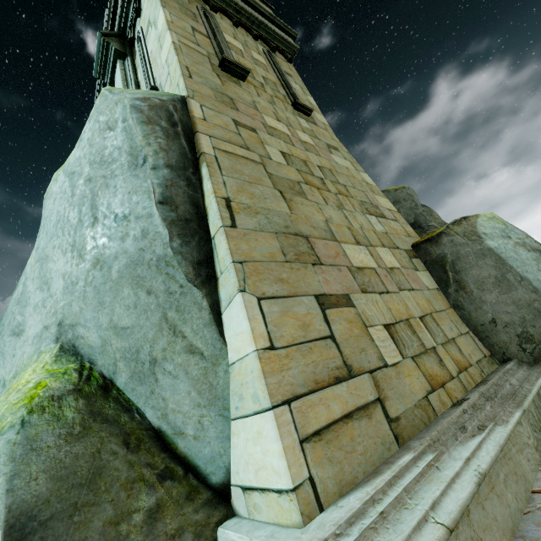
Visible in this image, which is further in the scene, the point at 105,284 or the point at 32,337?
the point at 32,337

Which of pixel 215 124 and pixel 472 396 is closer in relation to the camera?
pixel 472 396

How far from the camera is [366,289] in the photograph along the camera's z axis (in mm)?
2680

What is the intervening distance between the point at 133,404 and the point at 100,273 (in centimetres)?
103

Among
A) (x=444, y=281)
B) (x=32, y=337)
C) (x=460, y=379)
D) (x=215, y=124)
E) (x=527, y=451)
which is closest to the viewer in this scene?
(x=527, y=451)

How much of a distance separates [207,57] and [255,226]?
362cm

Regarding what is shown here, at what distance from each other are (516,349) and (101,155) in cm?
522

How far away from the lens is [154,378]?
6.13ft

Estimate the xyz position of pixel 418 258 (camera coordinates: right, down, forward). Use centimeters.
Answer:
(220, -18, 404)

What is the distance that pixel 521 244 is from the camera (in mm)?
4020

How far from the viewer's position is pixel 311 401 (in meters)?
1.58

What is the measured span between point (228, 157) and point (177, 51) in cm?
229

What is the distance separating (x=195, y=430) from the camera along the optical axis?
175 centimetres

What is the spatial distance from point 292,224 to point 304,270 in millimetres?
585

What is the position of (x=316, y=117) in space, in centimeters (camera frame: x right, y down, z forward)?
(99, -330, 582)

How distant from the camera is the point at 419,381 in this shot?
225cm

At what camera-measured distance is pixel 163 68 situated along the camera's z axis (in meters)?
4.10

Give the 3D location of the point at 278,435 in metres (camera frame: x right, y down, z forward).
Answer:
(0.04, 0.83, 1.36)

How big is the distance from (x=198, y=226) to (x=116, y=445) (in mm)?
1547

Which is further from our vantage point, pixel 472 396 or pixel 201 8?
pixel 201 8

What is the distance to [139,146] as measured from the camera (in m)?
2.43

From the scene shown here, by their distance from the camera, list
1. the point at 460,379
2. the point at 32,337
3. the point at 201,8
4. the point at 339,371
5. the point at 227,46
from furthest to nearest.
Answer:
the point at 201,8, the point at 227,46, the point at 460,379, the point at 32,337, the point at 339,371

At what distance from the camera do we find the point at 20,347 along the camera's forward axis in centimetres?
233
